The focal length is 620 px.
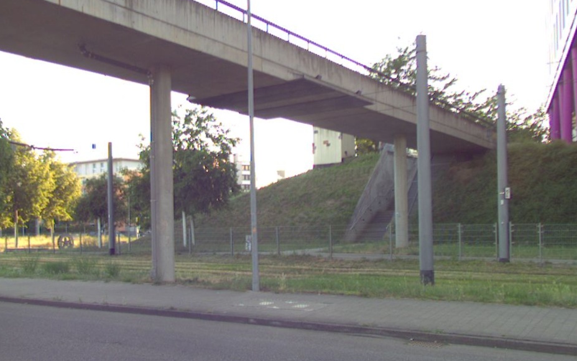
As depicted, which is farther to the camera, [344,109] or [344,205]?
[344,205]

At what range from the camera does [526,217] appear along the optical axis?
1361 inches

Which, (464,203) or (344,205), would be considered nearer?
(464,203)

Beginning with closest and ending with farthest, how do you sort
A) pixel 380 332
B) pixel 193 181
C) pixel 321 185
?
pixel 380 332 < pixel 193 181 < pixel 321 185

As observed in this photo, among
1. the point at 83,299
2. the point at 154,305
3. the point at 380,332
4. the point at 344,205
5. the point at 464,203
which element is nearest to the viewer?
the point at 380,332

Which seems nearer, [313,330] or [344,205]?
[313,330]

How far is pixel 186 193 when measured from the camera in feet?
110

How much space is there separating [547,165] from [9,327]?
33.6 m

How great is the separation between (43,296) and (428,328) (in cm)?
876

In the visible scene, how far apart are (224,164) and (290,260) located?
7.89 m

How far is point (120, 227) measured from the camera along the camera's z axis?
39.0m

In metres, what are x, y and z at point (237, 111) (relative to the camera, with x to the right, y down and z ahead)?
(-2.02, -2.60, 24.42)

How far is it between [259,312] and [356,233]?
1152 inches

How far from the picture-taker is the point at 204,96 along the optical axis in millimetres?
21473

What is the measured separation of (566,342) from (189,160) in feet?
86.2

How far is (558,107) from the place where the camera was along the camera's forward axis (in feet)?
189

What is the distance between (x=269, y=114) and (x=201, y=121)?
9.12 meters

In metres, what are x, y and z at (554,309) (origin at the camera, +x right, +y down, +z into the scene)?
(4.44, 2.15, 11.41)

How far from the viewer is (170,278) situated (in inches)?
660

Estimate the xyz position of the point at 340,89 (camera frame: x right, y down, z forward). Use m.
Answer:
(1.66, -2.98, 21.89)

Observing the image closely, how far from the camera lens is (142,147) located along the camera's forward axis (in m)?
36.5

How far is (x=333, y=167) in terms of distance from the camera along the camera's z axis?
47.4 m

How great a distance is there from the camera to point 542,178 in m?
36.3
